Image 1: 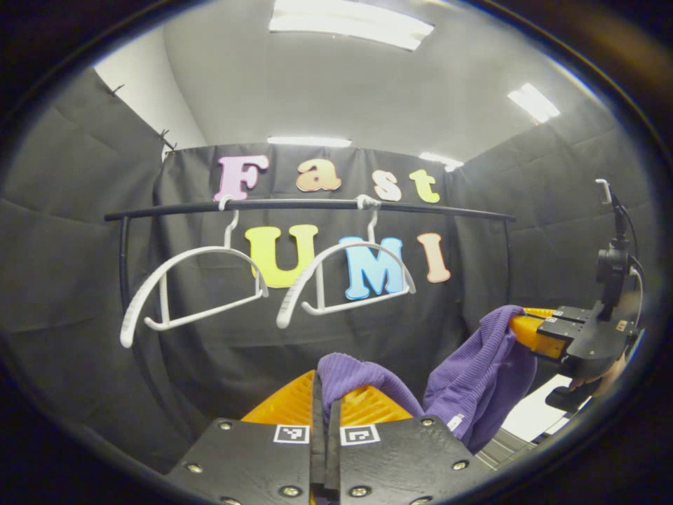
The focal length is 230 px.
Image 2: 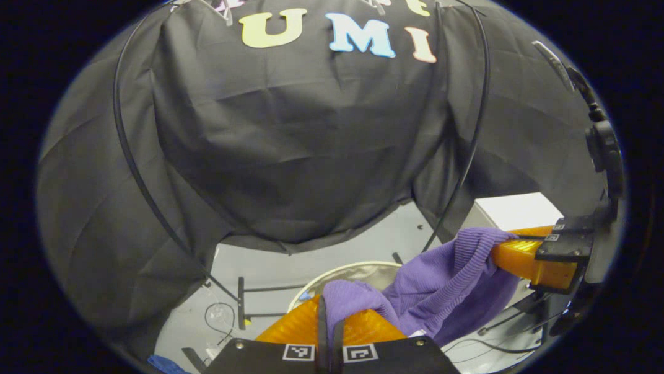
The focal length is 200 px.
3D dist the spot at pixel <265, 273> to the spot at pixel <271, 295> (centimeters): 15.2
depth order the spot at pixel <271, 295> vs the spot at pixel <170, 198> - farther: spot at pixel <271, 295>
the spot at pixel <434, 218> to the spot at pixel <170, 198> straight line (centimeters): 162.1
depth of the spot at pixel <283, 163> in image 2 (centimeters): 88.3
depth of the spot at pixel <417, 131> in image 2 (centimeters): 105.4
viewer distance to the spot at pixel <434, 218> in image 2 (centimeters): 129.0
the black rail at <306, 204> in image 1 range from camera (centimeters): 34.5
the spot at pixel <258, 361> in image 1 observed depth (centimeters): 76.5
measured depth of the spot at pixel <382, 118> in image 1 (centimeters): 210.5
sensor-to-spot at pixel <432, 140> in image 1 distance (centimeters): 250.1
